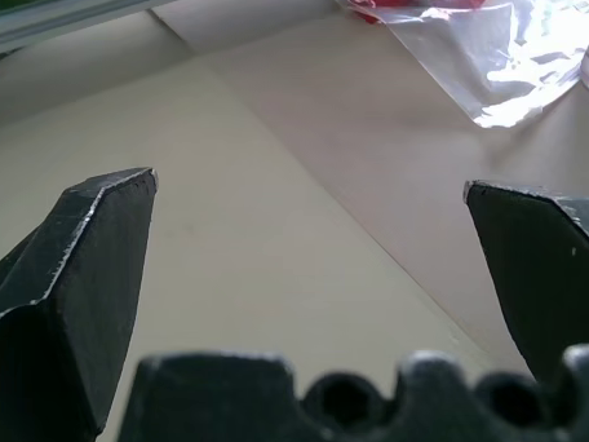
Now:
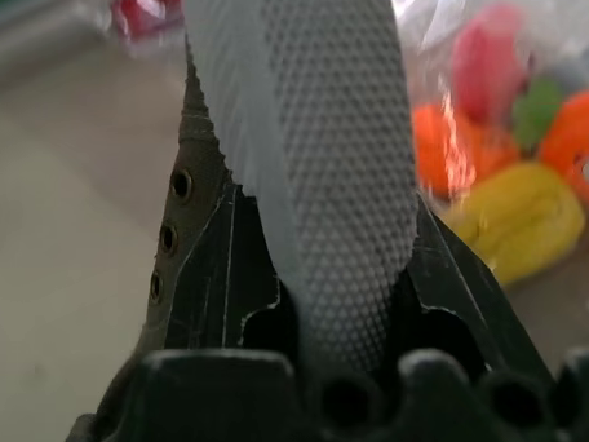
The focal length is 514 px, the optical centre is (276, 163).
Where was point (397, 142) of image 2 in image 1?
moved
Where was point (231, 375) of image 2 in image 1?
on the gripper
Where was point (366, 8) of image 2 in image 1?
moved
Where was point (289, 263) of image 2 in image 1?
out of view
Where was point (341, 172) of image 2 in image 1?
out of view
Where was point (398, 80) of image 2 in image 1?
moved
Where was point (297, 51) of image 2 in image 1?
moved
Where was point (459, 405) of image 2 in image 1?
on the gripper
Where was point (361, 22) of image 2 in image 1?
moved
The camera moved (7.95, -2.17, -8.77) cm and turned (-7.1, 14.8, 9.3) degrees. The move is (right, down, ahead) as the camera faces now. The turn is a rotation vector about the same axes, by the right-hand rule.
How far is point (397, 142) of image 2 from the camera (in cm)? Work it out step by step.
In image 1: it moved, so can't triangulate
Depth by eye ≈ 6.2 cm
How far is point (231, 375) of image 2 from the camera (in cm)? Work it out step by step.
In image 1: it moves with the camera, so can't triangulate
Depth by eye ≈ 5.6 cm
